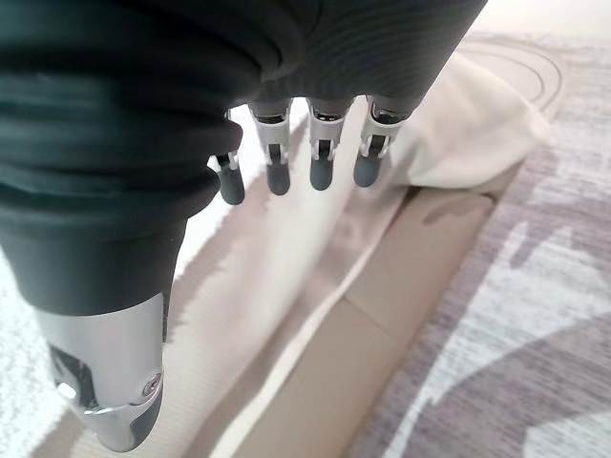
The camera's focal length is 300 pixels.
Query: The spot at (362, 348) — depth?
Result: 0.260 metres
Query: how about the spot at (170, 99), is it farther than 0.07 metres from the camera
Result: no
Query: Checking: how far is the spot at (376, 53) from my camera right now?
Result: 0.076 metres
